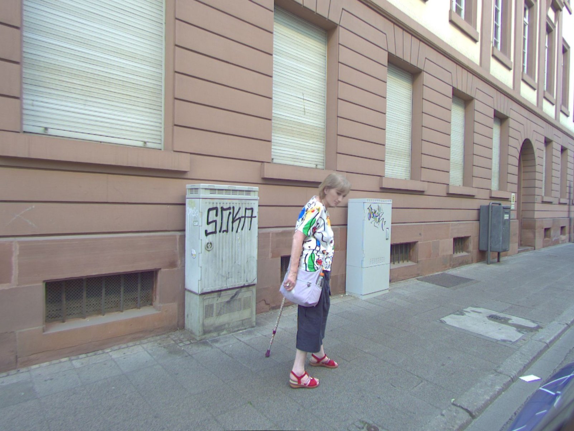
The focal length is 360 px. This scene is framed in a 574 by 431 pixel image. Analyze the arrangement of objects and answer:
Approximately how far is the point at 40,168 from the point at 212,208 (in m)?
1.53

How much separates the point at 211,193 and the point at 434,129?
587 cm

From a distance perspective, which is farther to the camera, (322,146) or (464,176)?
(464,176)

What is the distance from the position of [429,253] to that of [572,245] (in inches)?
420

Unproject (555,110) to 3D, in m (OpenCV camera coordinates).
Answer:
(10.54, -3.98, 14.71)

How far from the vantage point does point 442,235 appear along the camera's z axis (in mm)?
7995

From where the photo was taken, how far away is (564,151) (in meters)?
15.6

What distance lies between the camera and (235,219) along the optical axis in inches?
149

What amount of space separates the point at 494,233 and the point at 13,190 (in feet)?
32.5

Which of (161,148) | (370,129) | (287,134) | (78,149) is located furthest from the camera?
(370,129)

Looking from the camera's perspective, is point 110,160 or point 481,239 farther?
point 481,239

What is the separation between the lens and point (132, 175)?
3.39m

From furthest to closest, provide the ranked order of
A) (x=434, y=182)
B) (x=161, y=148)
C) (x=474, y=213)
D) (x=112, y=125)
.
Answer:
(x=474, y=213) → (x=434, y=182) → (x=161, y=148) → (x=112, y=125)

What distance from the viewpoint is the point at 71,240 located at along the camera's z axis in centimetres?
300

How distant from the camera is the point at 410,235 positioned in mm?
7031

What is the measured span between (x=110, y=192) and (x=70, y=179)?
1.17 ft

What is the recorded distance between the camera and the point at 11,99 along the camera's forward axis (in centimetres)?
270

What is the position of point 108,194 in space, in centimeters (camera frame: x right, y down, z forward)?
(-168, -19, 324)

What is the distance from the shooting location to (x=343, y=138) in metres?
5.62

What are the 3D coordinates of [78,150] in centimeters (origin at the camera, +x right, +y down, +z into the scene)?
(-183, -55, 301)

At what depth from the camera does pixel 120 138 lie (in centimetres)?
353

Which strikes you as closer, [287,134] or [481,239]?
[287,134]

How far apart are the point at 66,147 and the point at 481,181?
953cm
